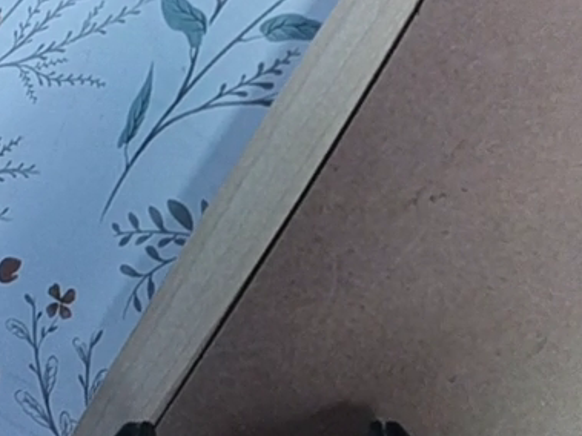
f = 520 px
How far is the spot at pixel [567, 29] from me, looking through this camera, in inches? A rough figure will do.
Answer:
~4 inches
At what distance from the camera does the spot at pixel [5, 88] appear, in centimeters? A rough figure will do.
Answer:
~18 centimeters
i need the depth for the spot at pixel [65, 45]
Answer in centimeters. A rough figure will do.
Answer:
~17 centimeters
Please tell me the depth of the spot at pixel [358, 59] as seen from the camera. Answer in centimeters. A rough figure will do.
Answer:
~12 centimeters
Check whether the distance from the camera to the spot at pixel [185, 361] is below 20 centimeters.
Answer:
yes
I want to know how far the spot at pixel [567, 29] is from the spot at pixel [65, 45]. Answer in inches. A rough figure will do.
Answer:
~6 inches
